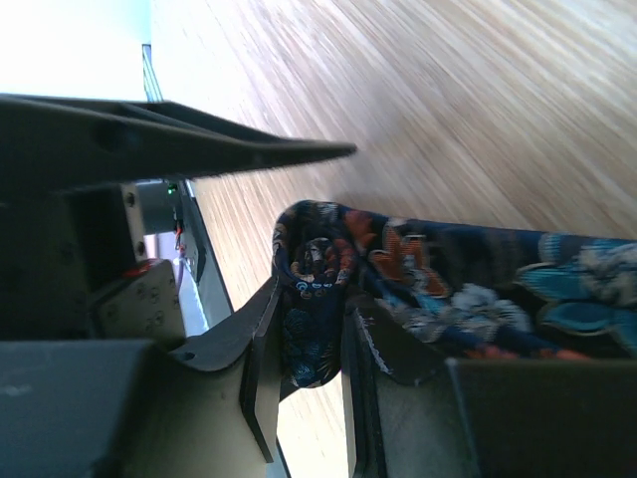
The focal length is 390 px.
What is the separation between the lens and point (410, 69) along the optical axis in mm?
118

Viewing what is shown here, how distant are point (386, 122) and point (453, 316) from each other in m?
0.067

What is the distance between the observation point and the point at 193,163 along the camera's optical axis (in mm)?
104

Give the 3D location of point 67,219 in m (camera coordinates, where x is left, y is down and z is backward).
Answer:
(0.071, -0.005, -0.109)

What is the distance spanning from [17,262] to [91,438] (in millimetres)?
86

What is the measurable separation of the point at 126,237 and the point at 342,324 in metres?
0.088

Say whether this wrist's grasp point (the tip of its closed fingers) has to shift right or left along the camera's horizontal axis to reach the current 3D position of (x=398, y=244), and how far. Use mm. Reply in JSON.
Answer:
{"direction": "right", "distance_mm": 27}

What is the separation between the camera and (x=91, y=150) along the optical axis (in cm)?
8.8

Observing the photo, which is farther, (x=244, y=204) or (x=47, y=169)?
(x=244, y=204)

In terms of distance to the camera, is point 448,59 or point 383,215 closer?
point 448,59

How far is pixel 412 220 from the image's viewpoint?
0.121 meters

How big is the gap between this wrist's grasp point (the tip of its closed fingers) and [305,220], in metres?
0.025

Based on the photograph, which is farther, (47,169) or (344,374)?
(344,374)

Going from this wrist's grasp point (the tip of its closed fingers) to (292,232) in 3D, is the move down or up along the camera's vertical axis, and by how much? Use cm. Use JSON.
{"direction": "up", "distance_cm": 2.0}

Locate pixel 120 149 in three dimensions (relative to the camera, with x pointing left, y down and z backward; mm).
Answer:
(48, -21, -93)

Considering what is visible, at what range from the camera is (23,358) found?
33 mm

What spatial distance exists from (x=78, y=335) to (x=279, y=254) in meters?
0.065

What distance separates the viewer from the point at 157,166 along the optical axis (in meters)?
0.099

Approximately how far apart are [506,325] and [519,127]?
47 millimetres

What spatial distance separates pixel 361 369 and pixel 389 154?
7.9cm

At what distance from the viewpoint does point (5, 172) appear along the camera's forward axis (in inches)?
2.98

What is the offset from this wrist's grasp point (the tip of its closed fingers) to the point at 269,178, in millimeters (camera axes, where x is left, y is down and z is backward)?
(27, -54, -83)

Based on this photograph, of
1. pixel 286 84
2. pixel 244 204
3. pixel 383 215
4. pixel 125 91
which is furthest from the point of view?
pixel 125 91

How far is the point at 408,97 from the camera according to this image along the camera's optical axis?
0.396 feet

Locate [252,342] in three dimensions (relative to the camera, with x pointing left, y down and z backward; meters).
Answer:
(0.014, 0.022, -0.083)

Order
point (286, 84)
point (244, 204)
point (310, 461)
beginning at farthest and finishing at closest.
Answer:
point (244, 204)
point (310, 461)
point (286, 84)

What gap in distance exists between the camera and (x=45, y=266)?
101mm
